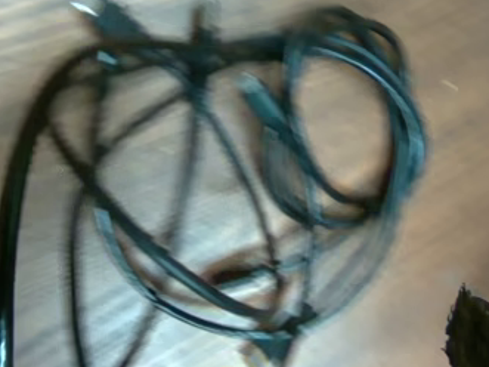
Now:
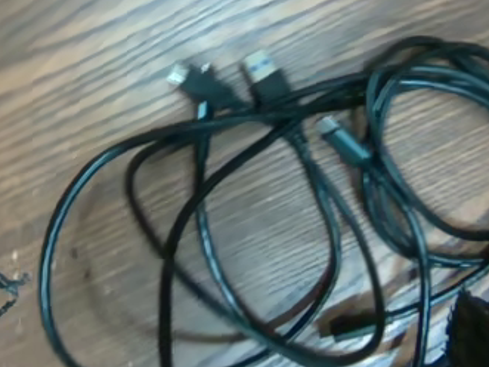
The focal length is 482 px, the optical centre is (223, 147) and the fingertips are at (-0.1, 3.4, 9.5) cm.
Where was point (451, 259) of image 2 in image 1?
[329, 220]
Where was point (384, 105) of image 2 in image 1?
[302, 70]
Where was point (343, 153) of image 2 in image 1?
[261, 115]
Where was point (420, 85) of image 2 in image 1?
[333, 56]
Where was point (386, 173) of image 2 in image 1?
[296, 138]
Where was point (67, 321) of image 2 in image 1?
out of view
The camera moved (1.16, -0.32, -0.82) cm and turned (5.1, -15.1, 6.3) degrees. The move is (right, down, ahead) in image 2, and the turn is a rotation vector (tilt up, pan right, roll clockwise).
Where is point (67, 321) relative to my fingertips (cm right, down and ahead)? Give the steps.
Same point in image 1: out of view, so can't triangulate
Estimated depth ≈ 24.1 cm
Right of the camera = (x − centre x) × depth / focal length = (67 − 223) × 24.1 / 482 = -7.8 cm
Down from the camera = (y − centre y) × depth / focal length = (321 − 147) × 24.1 / 482 = 8.7 cm
Offset = (right, down, depth) − fingertips = (-7.8, 8.7, 24.1) − (-0.1, 3.4, 9.5) = (-7.7, 5.3, 14.6) cm
If I closed now, would that point be between the fingertips? no
